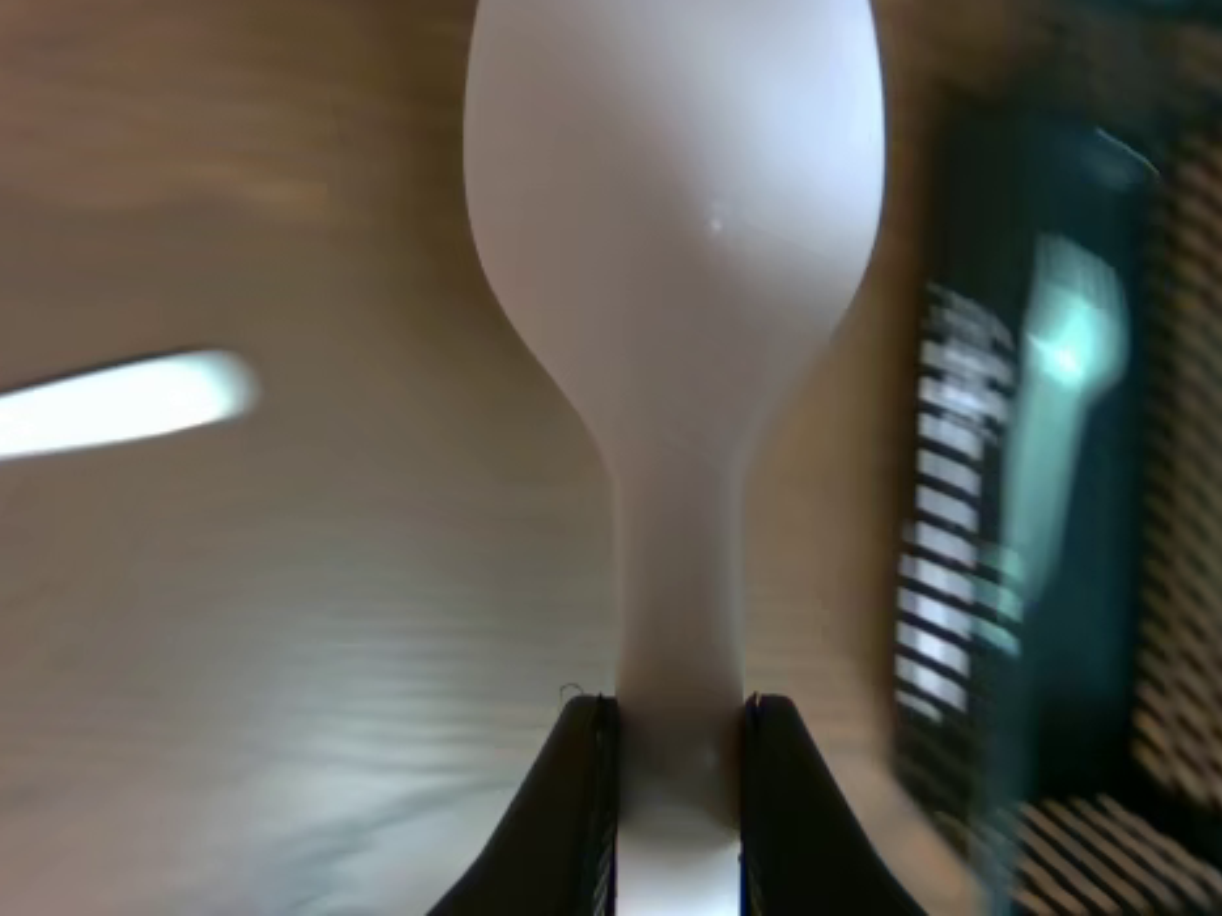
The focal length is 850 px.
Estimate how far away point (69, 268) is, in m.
0.254
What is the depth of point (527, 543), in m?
0.290
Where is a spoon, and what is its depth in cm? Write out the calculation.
Position in the image: (153, 396)
Opposite edges: (31, 388), (43, 452)
Size in pixels = √((43 − 31)² + (452 − 388)²) = 65 px
Actual size ≈ 1.9 cm
Depth = focal length × actual size / size in pixels = 850 × 1.9 / 65 = 24.8 cm
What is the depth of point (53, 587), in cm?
25.4
